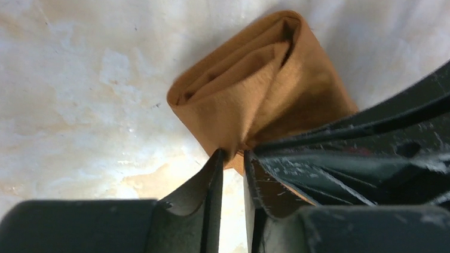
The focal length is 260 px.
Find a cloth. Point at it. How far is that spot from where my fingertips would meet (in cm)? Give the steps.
Where the fingertips would meet: at (233, 156), depth ≈ 14.9 cm
Cloth: at (262, 91), depth ≈ 12.8 cm
Ahead = object depth - fingertip depth = 12.8 - 14.9 = -2.1 cm
Right of the fingertips ≈ 1.4 cm
Down from the fingertips ≈ -3.5 cm
Straight-line distance = √(ahead² + right² + down²) = √((-2.1)² + 1.4² + (-3.5)²) = 4.3 cm
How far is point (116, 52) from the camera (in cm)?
12.1
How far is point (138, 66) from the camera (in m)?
0.13
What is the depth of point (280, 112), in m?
0.15
